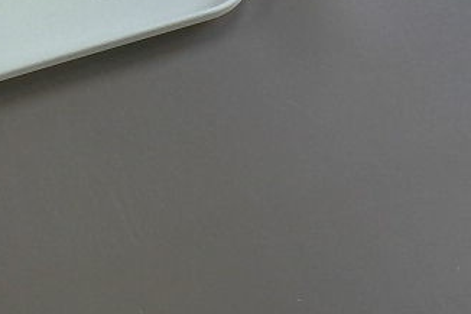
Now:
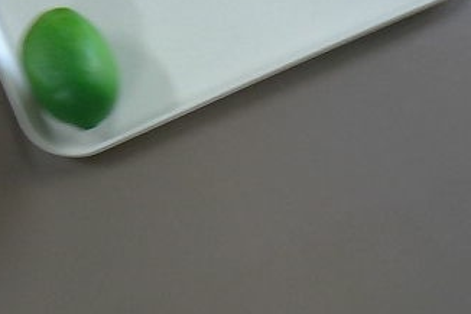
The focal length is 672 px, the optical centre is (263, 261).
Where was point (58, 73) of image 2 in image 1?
out of view
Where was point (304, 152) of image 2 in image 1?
[14, 181]
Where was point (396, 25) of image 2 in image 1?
[148, 45]
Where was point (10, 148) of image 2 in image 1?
out of view
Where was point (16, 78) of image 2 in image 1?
out of view
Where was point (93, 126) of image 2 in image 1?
out of view
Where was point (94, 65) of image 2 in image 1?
out of view
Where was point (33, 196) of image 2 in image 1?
out of view
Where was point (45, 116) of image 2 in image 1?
out of view
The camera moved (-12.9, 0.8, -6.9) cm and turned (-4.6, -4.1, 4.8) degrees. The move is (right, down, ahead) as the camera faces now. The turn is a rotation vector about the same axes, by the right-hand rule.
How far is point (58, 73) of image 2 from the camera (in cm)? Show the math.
Match in image 1: out of view, so can't triangulate
Depth ≈ 37.3 cm
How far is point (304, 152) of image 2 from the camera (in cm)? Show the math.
Match in image 1: (14, 181)
Lens distortion: small
Corrected for the turn = (14, 181) rotated by (4.6, 4.1, -4.8) degrees = (57, 147)
Disparity in x = 57 − 304 = -247 px
Pixels from centre = 57 − 263 = -206 px
Depth = (focal length × move right − pixels from centre × move ahead) / disparity = (672 × (-12.9) − (-206) × (-6.9)) / (-247) = (-8668.8 − 1421.4) / (-247) = -10090.2 / (-247) = 40.9 cm
